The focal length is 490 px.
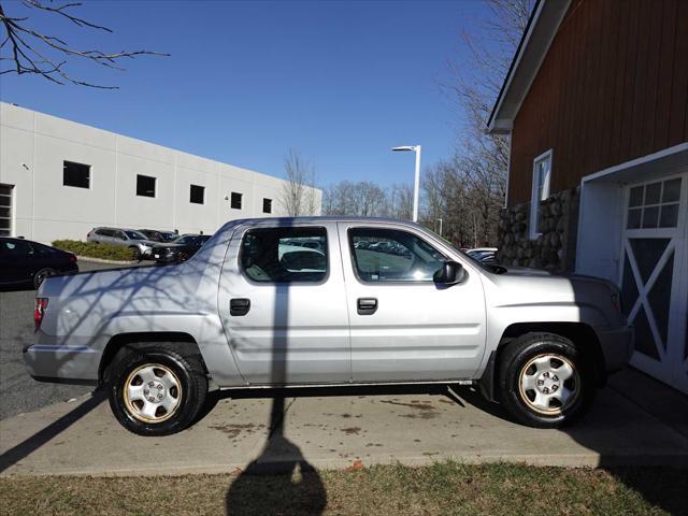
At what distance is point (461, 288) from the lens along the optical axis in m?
4.16

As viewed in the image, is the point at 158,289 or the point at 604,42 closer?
the point at 158,289

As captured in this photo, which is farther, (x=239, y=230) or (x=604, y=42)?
(x=604, y=42)

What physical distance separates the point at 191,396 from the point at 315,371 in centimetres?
106

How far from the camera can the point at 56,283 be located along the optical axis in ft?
13.7

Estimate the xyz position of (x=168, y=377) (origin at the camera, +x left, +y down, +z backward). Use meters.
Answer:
(1.49, 1.02, -4.12)

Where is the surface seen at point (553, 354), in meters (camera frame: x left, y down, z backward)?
(-1.79, 0.82, -4.15)

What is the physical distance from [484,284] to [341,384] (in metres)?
1.52

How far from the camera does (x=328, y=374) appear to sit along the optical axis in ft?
13.7

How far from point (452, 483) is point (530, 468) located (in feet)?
2.13

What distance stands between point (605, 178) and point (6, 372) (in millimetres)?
8320

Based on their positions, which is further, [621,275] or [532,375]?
[621,275]

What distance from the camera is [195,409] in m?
4.12

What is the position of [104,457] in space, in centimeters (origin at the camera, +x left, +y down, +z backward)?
(188, 157, -381)

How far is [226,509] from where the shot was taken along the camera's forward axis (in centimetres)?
312

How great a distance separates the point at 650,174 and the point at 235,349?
5380 mm

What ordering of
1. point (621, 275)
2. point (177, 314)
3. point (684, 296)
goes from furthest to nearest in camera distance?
point (621, 275) → point (684, 296) → point (177, 314)

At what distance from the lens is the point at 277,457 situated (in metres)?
3.71

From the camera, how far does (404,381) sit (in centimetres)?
429

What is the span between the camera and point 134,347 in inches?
161

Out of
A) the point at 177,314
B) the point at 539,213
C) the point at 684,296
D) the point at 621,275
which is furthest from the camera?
the point at 539,213

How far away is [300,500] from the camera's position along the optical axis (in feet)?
10.5

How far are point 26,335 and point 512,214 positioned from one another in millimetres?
9971
